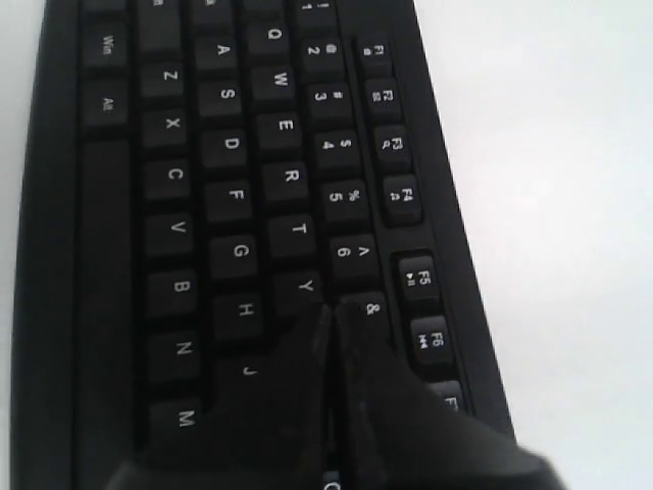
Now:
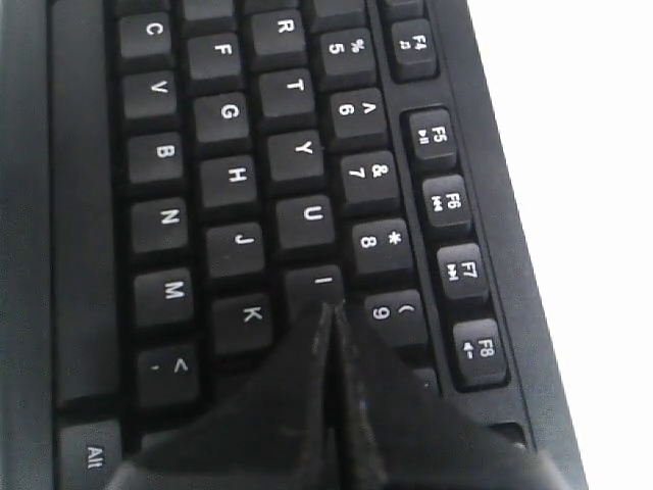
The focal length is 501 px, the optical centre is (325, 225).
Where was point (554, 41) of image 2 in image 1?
[522, 182]
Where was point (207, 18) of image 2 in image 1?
[223, 165]
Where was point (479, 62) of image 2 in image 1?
[457, 211]
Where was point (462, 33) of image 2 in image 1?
[443, 184]
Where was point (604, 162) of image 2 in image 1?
[565, 294]
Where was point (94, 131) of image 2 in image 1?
[118, 266]
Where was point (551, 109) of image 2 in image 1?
[519, 244]
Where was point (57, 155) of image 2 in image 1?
[83, 288]
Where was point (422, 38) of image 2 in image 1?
[410, 190]
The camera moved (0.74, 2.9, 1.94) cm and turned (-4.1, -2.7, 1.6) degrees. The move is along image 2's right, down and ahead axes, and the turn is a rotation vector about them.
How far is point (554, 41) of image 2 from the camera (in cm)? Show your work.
Same point in image 1: (522, 182)
Lens distortion: small
With the camera's turn undone = (522, 182) rotated by (4.1, 2.7, -1.6) degrees = (550, 138)
Disparity in y = 138 - 41 = 97 px
Pixels from centre = 138 - 225 = -87 px
Depth = (focal length * move down - pixels from centre * move ahead) / disparity = (501 * 2.9 - (-87) * 1.94) / 97 = (1452.9 - (-168.78)) / 97 = 1621.68 / 97 = 16.7 cm
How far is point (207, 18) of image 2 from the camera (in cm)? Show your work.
Same point in image 1: (223, 165)
Lens distortion: small
With the camera's turn undone = (223, 165) rotated by (4.1, 2.7, -1.6) degrees = (244, 131)
Disparity in y = 131 - 18 = 113 px
Pixels from centre = 131 - 225 = -94 px
Depth = (focal length * move down - pixels from centre * move ahead) / disparity = (501 * 2.9 - (-94) * 1.94) / 113 = (1452.9 - (-182.36)) / 113 = 1635.26 / 113 = 14.5 cm
